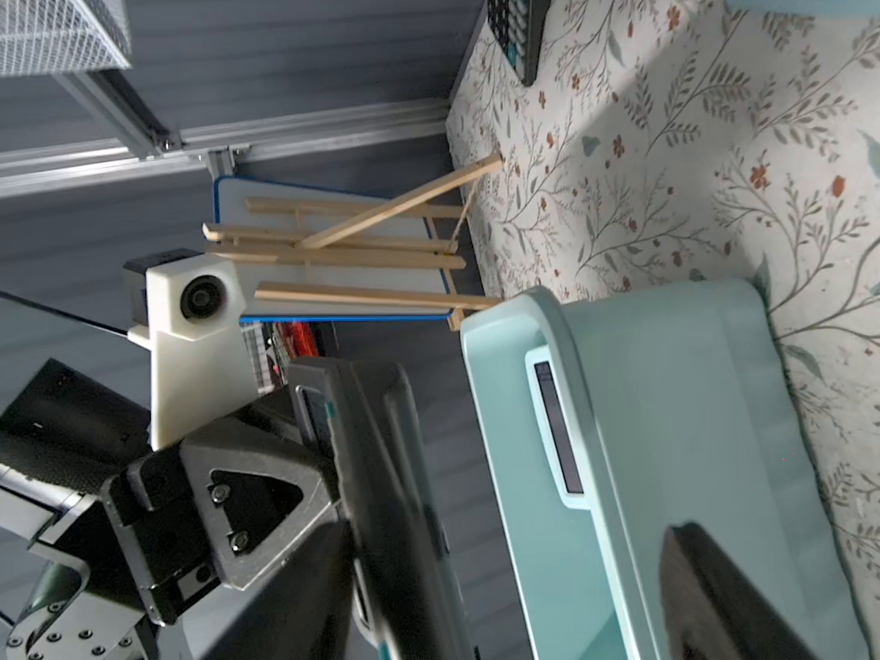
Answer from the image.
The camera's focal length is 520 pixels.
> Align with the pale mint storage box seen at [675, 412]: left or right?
right
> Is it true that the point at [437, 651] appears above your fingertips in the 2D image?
no
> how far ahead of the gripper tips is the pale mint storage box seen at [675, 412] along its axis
approx. 13.9 cm
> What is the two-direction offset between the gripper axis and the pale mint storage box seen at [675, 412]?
right 8.1 cm, down 9.5 cm
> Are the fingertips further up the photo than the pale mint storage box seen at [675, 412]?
no
